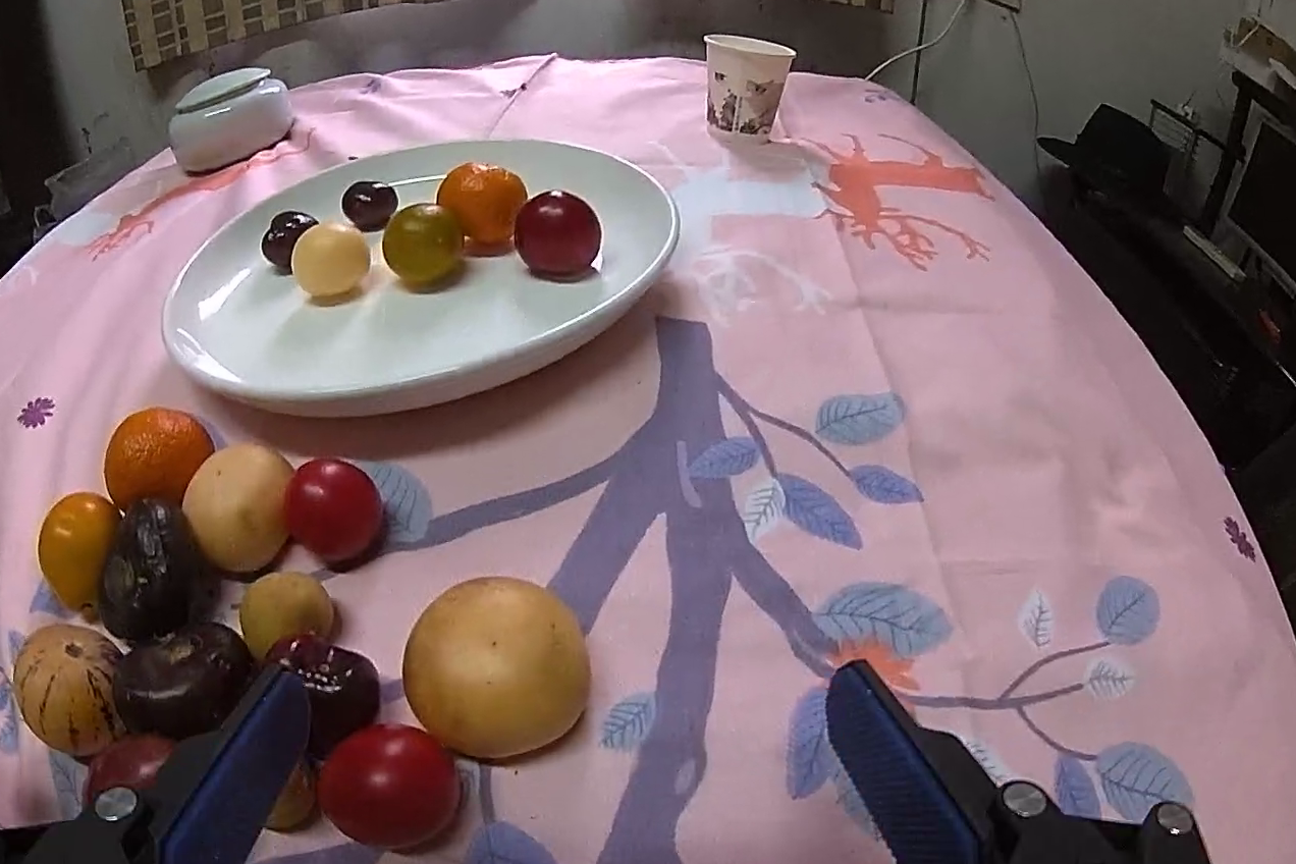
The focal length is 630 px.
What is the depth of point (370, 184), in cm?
32.2
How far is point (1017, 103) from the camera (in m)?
0.828
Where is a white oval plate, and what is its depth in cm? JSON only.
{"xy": [236, 324], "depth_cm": 27.5}
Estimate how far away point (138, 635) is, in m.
0.156
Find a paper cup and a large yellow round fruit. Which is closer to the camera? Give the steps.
Paper cup: pixel (746, 71), depth ≈ 37.8 cm
Large yellow round fruit: pixel (497, 664), depth ≈ 13.6 cm
Compare the depths: 13.6 < 37.8
Closer: large yellow round fruit
